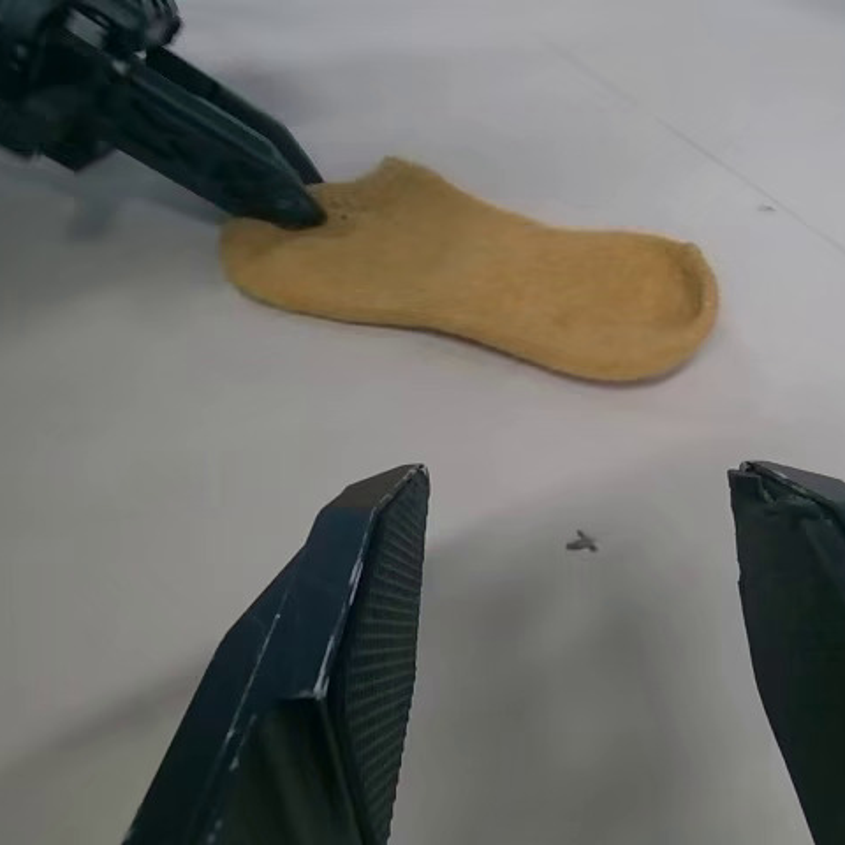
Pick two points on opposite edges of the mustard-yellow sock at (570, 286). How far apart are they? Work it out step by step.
Real span ≈ 14.7 cm
Opposite edges: (317, 228), (713, 319)
Span in pixels = √((713 − 317)² + (319 − 228)²) = 406 px
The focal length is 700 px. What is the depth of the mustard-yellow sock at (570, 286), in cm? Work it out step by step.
Depth = focal length × real span / span in pixels = 700 × 14.7 / 406 = 25.3 cm
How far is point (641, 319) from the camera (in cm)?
24.9
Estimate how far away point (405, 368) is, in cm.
21.4
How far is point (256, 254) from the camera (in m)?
0.235
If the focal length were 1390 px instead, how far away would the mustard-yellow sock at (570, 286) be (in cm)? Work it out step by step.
Depth = focal length × real span / span in pixels = 1390 × 14.7 / 406 = 50.3 cm
